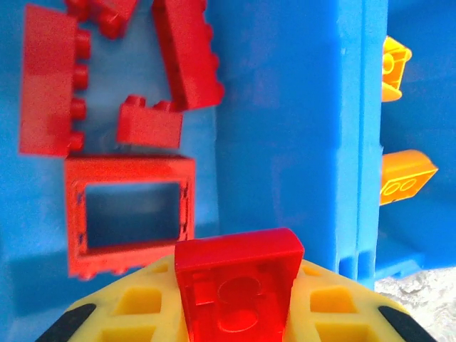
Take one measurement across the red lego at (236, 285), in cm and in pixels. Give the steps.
Real size ≈ 2.9 cm
Opposite edges: (179, 285), (291, 285)
Size in the image = 291 − 179 = 112 px
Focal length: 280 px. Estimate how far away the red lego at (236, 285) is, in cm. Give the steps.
Distance from the camera = focal length × real size / size in the image = 280 × 2.9 / 112 = 7.2 cm
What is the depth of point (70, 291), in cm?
16.6
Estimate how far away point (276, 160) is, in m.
0.129
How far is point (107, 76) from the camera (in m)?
0.157
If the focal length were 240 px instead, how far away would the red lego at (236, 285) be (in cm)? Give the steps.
Distance from the camera = focal length × real size / size in the image = 240 × 2.9 / 112 = 6.2 cm
